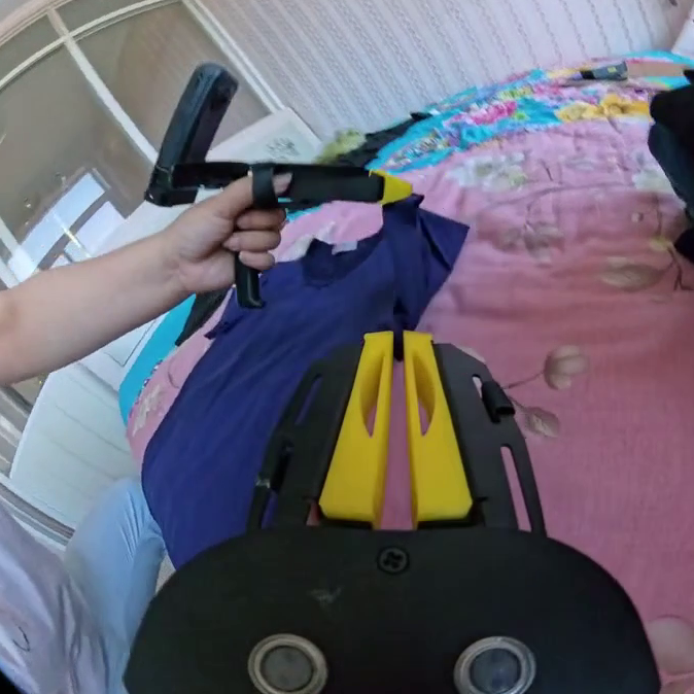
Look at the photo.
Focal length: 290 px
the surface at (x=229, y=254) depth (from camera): 9.0 inches
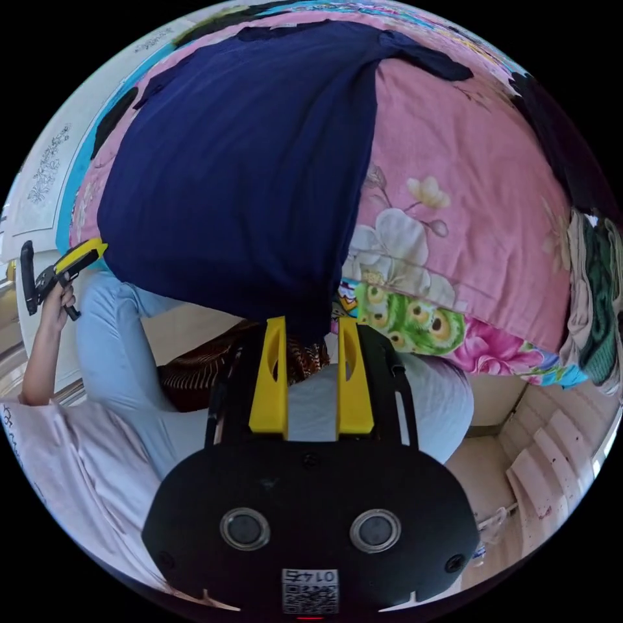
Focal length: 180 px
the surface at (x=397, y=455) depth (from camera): 1.7 inches
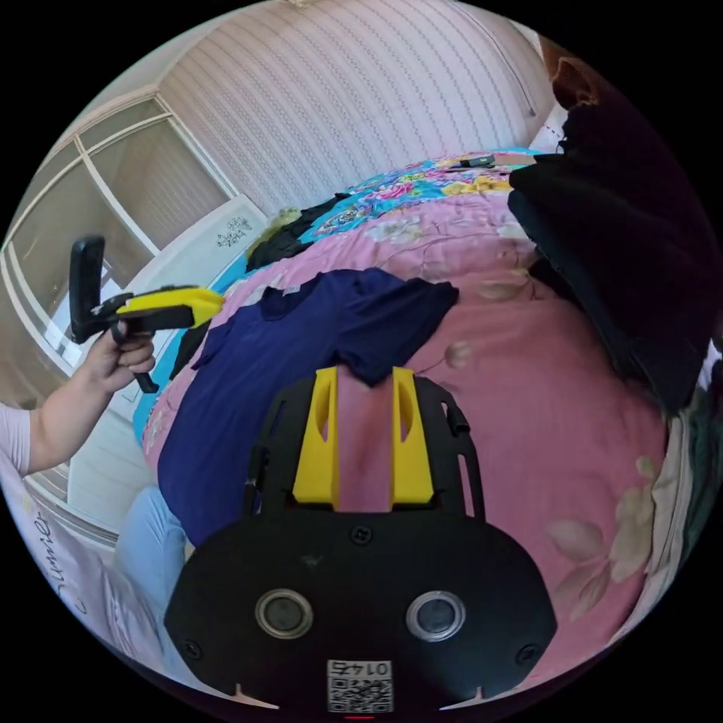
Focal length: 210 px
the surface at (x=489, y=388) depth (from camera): 6.0 inches
